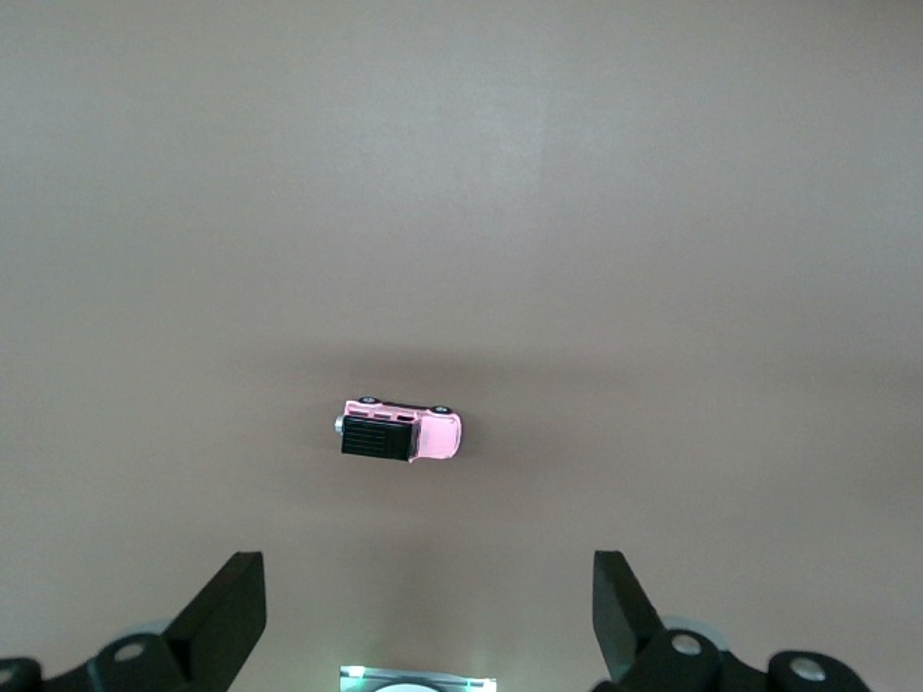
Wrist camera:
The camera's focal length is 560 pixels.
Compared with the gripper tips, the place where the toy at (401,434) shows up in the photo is higher.
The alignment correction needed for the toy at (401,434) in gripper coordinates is 56 mm to the left and 58 mm down.
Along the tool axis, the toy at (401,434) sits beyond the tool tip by 404 mm.
